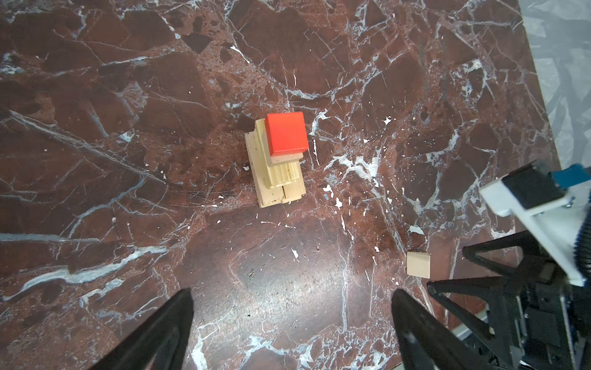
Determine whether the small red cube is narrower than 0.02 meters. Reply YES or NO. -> NO
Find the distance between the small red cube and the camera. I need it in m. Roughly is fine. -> 0.17
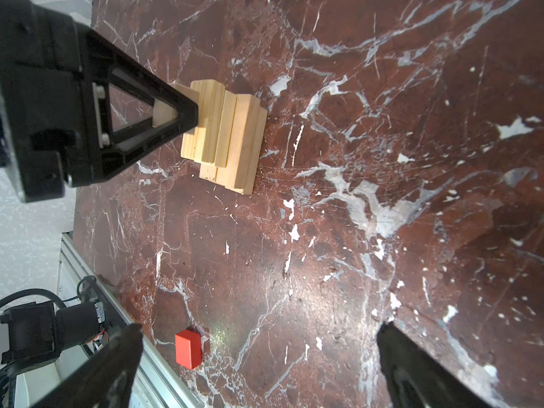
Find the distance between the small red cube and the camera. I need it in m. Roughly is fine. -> 0.27
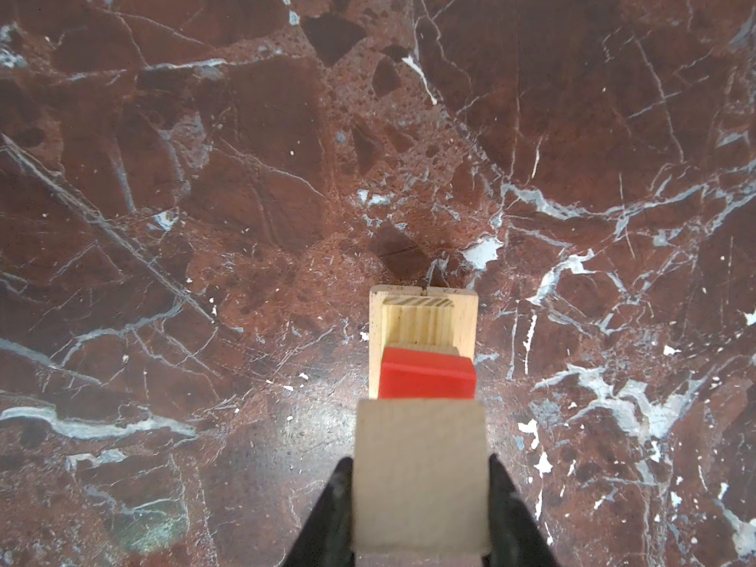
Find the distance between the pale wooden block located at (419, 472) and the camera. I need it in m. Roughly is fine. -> 0.08
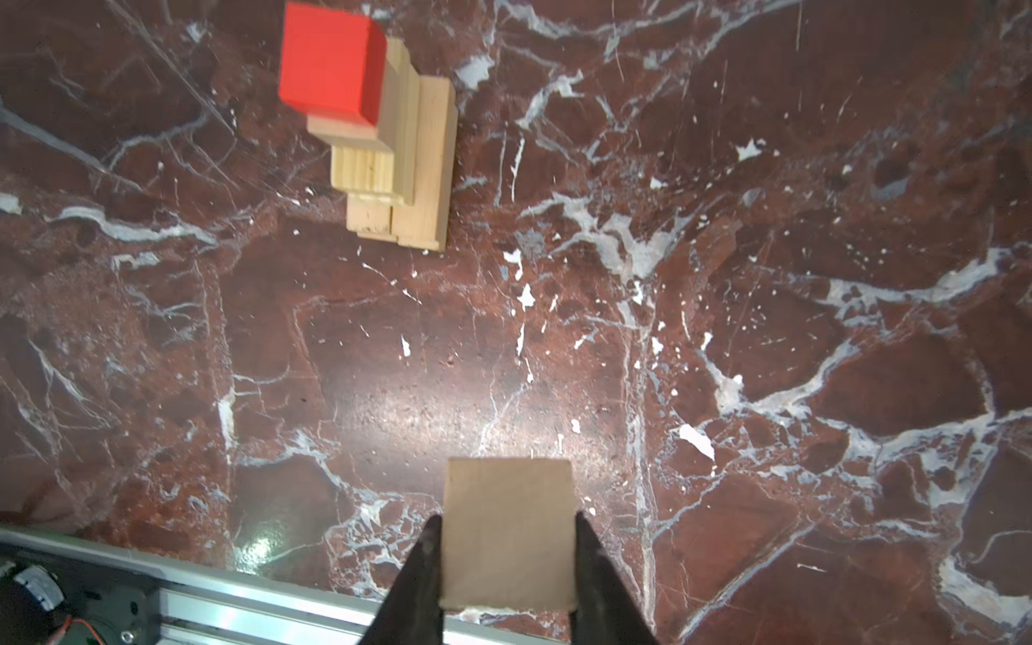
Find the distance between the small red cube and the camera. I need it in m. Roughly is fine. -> 0.12
